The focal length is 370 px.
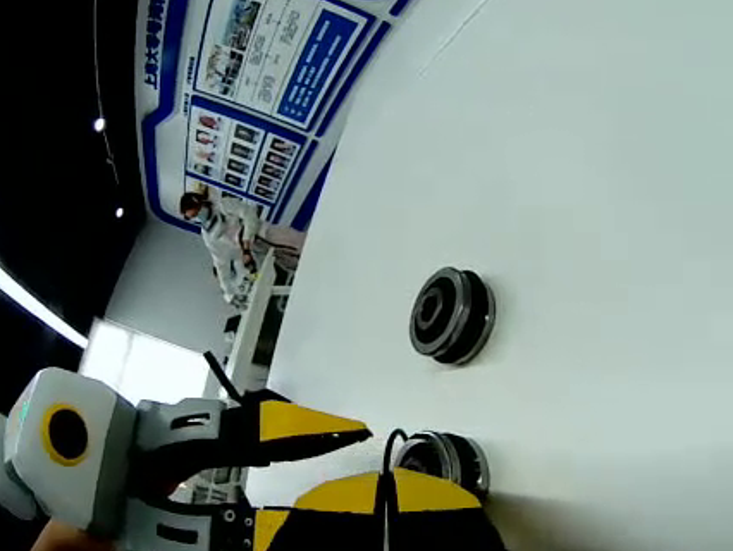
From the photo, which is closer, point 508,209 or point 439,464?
point 439,464

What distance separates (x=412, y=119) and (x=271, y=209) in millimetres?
3447

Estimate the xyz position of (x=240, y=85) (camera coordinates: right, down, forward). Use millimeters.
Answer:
(-950, -1423, 2338)

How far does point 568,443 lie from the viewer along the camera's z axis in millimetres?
90

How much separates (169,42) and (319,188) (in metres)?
1.90

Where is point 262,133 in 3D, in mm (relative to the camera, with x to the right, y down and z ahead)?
(-859, -1170, 2752)

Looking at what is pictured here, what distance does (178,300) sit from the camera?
12.719 ft

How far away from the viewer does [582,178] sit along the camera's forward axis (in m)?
0.12

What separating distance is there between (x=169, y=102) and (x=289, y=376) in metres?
3.02

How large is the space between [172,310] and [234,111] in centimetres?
242.8

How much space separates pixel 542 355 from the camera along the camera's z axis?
0.12m

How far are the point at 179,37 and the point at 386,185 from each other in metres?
2.64

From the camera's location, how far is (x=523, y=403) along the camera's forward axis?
0.376 feet

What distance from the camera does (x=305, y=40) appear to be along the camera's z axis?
1980mm

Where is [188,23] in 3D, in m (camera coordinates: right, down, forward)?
(-1.242, -1.752, 1.842)

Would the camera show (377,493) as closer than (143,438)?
Yes

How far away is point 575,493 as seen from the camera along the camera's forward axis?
0.08 metres

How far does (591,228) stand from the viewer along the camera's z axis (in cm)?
11.4

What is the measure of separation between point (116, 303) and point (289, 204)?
2.45m

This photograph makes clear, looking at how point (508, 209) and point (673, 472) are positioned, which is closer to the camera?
point (673, 472)

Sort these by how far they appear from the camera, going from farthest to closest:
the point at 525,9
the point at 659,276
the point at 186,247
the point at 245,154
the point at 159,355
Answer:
the point at 186,247, the point at 159,355, the point at 245,154, the point at 525,9, the point at 659,276

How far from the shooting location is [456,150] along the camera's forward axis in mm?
245

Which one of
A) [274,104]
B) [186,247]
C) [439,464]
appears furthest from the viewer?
[186,247]
